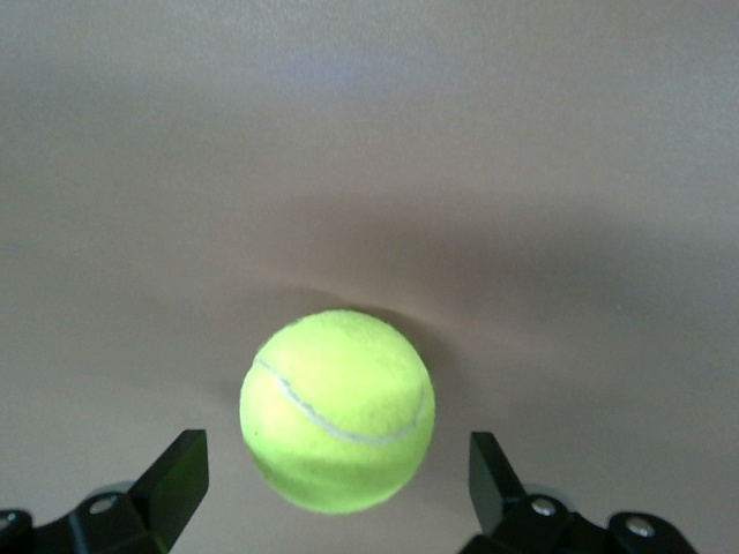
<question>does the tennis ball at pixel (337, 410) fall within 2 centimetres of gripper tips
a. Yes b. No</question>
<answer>b</answer>
